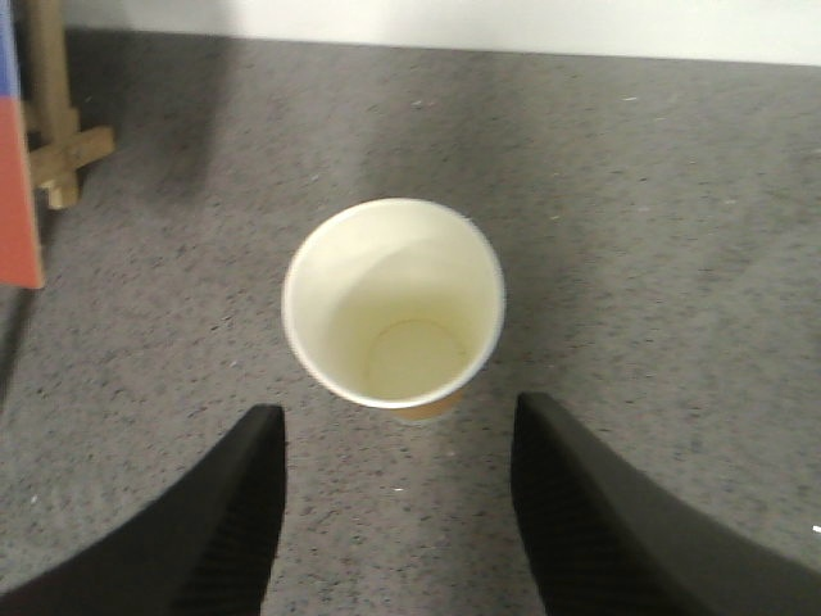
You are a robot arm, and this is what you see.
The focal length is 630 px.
Operator: left or right: which way does the cup go to reach the striped board at (21, 268)?
Robot: Left
Operator: do the fingertips overshoot the striped board at (21, 268) when the gripper goes 0.3 metres forward?
Robot: Yes
